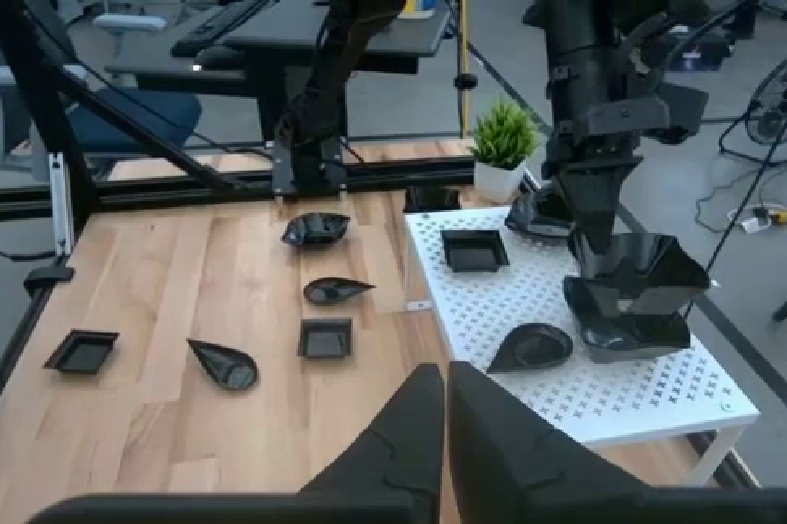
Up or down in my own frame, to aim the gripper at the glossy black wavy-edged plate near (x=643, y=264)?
Down.
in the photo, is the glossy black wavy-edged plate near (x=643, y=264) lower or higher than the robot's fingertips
Higher.
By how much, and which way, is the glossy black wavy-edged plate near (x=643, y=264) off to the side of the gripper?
17.7 centimetres to the right.
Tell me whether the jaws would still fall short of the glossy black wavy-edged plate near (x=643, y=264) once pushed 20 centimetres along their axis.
Yes.
